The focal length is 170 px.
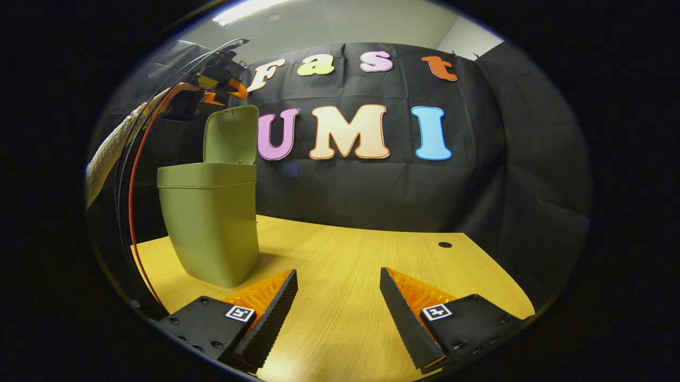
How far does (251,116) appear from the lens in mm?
355

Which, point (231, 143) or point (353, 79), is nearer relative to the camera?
point (231, 143)

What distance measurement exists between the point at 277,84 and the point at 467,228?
1.396 metres

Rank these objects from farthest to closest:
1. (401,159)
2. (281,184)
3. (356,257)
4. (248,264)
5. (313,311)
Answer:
(281,184) > (401,159) > (356,257) > (248,264) > (313,311)

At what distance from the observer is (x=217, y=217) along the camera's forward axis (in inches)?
8.88

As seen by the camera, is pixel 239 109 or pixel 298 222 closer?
pixel 239 109

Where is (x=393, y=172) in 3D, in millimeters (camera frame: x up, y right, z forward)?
(111, 220, 670)

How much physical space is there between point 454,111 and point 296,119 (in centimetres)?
78.6

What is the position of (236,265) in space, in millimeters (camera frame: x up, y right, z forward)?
(-160, -211, 268)

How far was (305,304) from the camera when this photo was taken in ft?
0.793

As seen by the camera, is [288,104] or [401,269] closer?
[401,269]

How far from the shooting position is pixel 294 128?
770mm

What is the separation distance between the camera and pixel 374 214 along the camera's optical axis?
713 millimetres

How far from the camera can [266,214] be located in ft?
2.859

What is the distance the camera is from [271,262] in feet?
1.270

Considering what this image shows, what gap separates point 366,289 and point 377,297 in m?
0.037

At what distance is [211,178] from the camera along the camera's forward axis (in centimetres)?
20.8

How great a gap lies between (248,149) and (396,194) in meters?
0.572

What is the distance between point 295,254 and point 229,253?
224 mm

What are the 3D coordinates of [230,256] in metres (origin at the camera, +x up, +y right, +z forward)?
(-0.131, -0.209, 0.252)

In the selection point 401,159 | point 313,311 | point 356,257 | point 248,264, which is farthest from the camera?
point 401,159

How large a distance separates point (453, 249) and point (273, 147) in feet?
3.130

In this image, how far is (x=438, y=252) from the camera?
44.0cm
